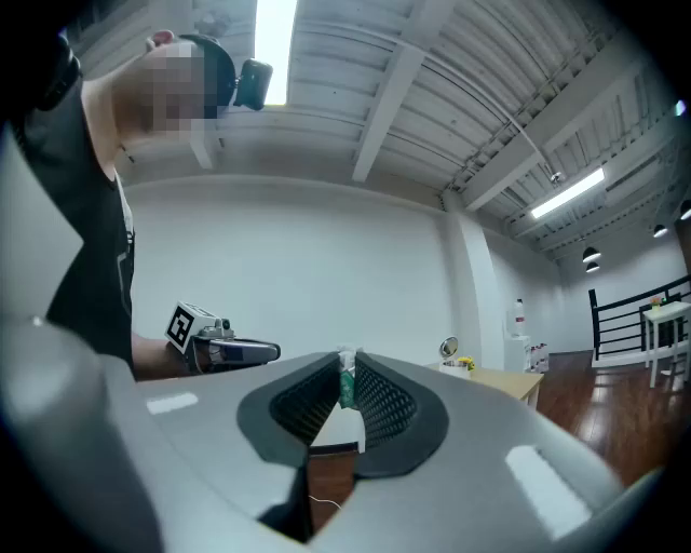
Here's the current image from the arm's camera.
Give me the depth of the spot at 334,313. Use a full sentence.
Measured from the camera, the spot at 334,313 is 141.8 cm away.
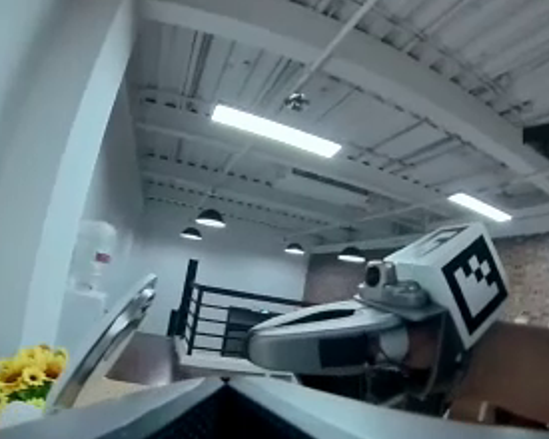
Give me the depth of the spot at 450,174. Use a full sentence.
Measured from the camera, the spot at 450,174 is 418.9 cm away.
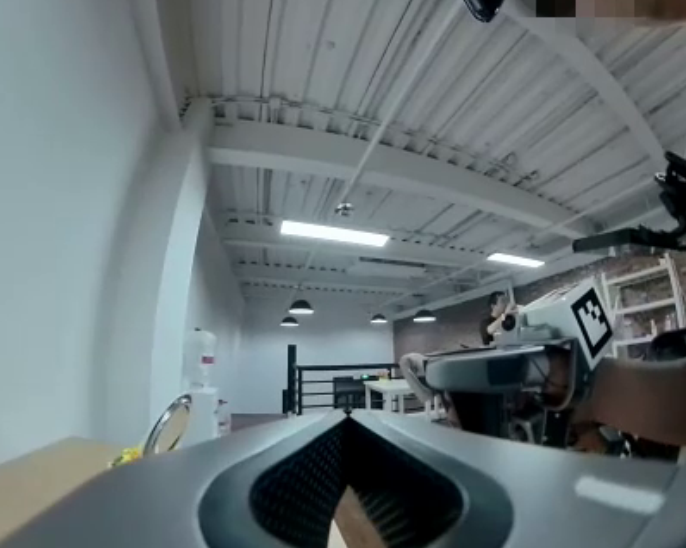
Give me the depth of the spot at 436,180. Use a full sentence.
Measured from the camera, the spot at 436,180 is 233.7 cm away.
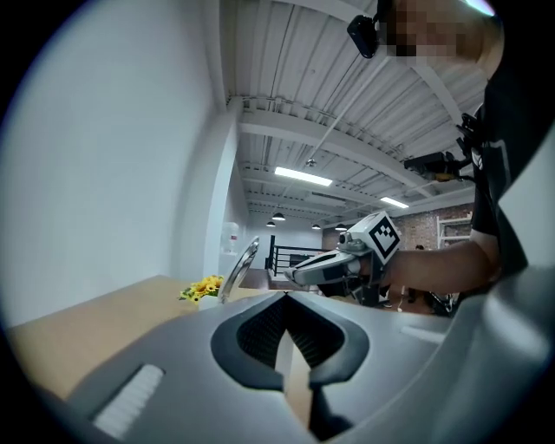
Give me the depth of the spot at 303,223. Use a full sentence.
Measured from the camera, the spot at 303,223 is 501.2 cm away.
